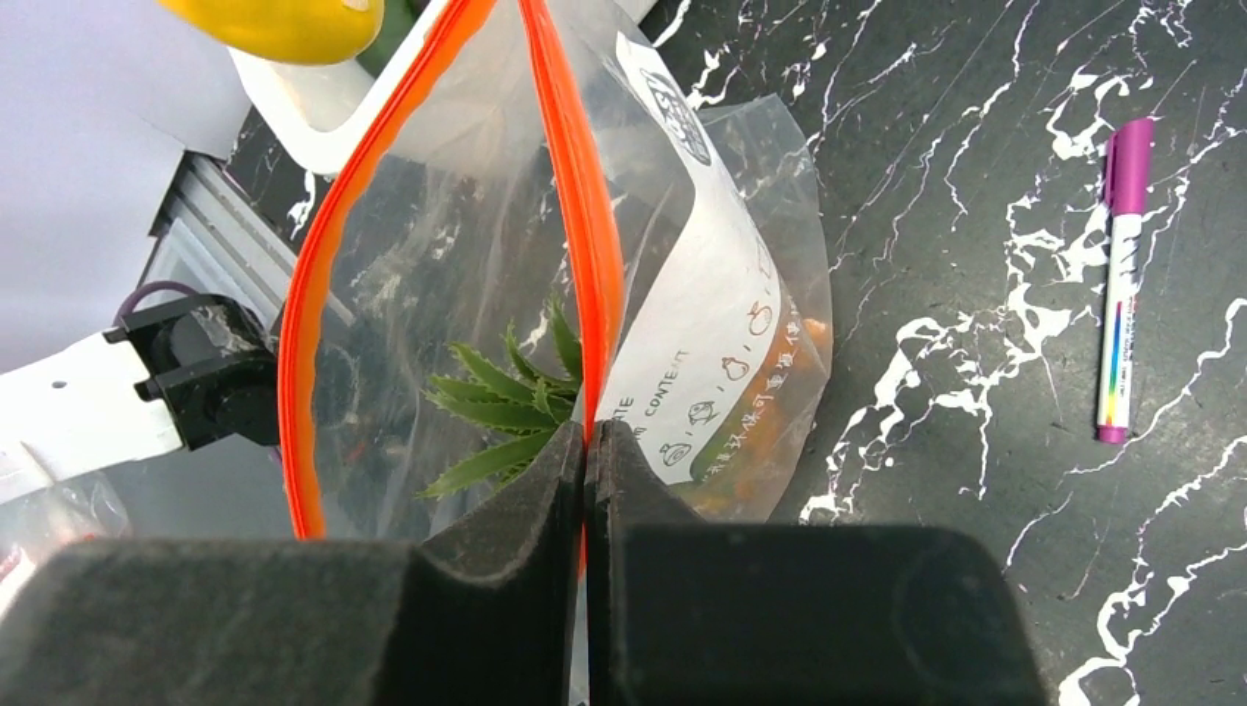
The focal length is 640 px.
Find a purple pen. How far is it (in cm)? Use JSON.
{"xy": [1121, 280], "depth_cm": 27.4}
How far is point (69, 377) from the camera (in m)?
0.338
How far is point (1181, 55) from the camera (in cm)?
27.6
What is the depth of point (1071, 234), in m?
0.291
